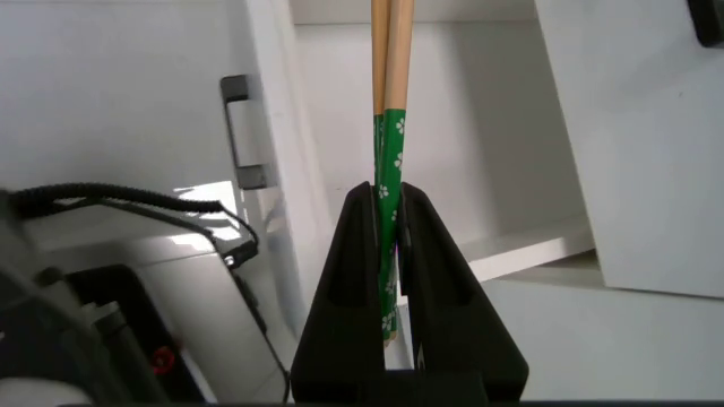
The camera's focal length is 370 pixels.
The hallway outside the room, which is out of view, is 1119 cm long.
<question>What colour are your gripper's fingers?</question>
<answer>Your gripper's fingers are black.</answer>
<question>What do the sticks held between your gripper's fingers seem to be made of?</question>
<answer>They seem to be made of wood, with a patterned covering or paint on part of them.</answer>
<question>Tell me how far into the scene the spot at pixel (388, 68) sits, measured from the camera. I need it in millimeters.</question>
<answer>103 mm</answer>
<question>Estimate the extra distance from the camera to the spot at (164, 80) compared with the spot at (401, 121). I need it in millimeters.</question>
<answer>572 mm</answer>
<question>Can you tell me whether the spot at (48, 36) or the spot at (620, 137) is closer to the camera?</question>
<answer>the spot at (620, 137)</answer>
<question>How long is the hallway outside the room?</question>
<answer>1119 cm</answer>
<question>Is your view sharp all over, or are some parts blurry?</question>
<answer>Some parts are blurry, such as the equipment at the lower left.</answer>
